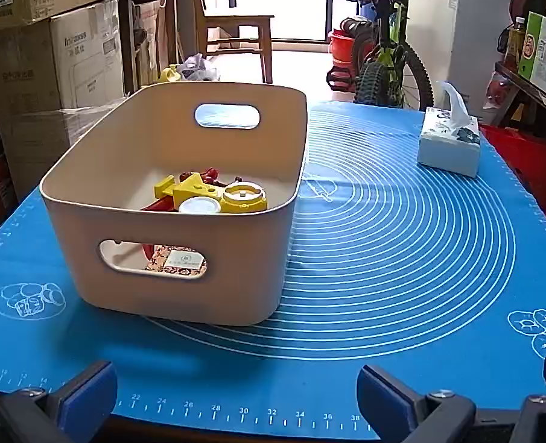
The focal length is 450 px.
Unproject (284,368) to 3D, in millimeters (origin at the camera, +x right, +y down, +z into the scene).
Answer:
(9, 106, 315)

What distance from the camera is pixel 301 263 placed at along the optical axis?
41.9 centimetres

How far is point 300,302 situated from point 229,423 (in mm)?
129

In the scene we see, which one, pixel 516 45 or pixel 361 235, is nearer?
pixel 361 235

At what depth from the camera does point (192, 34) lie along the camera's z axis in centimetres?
207.2

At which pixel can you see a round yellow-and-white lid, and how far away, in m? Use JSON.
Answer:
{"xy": [245, 197], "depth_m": 0.394}

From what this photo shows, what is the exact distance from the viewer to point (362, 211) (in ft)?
1.645

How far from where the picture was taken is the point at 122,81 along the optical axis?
1351mm

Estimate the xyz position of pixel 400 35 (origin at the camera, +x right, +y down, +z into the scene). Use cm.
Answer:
(46.3, -67.3, 148.7)

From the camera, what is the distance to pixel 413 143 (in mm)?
675

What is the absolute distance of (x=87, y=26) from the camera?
1.063 metres

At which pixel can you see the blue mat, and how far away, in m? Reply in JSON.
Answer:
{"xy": [390, 290], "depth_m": 0.391}

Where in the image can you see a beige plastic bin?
[178, 266]

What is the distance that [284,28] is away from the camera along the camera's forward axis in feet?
10.403

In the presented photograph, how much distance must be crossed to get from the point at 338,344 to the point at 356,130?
17.67 inches

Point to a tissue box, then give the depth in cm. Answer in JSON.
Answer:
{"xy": [449, 146], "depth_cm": 57.9}

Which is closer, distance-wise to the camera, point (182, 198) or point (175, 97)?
point (182, 198)

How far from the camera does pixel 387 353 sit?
0.329 metres

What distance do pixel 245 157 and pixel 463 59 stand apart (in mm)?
1288

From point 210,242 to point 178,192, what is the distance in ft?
0.466
